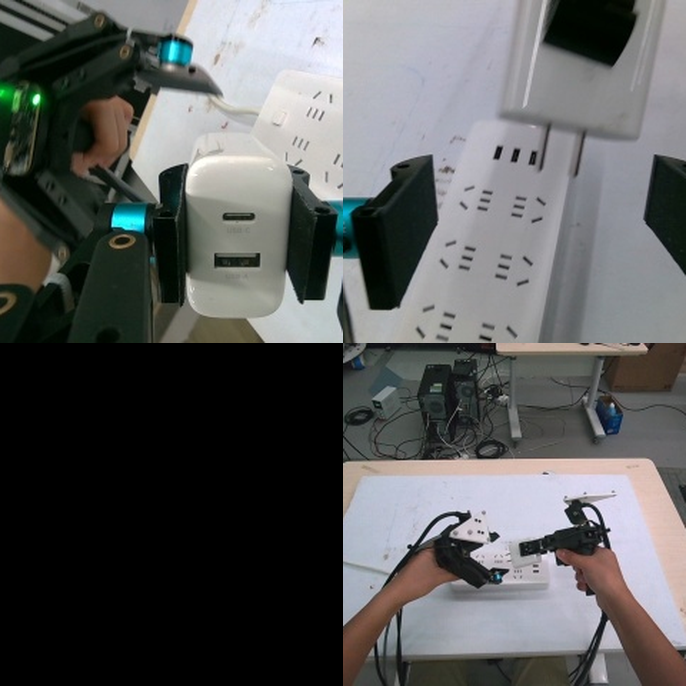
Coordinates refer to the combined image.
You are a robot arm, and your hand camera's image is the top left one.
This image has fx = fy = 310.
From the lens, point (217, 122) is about 38.7 cm away.
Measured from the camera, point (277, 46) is 32.9 cm away.
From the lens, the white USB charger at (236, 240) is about 9.0 cm away.
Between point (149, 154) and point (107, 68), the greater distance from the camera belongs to point (149, 154).
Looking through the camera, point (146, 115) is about 58.9 cm away.
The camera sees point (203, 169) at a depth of 8.6 cm.
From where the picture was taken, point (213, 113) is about 40.0 cm away.
